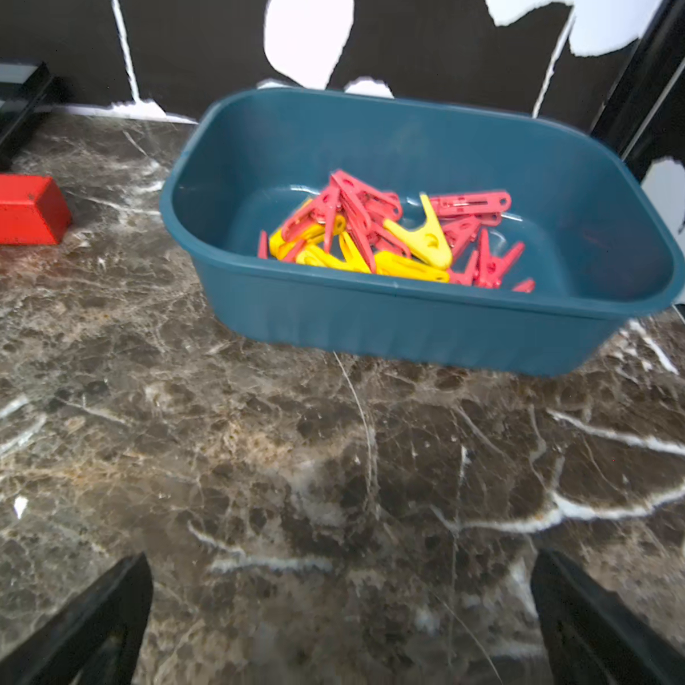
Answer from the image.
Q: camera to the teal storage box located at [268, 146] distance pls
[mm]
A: Roughly 267 mm.
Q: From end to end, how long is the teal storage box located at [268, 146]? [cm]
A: It comes to about 24.2 cm.
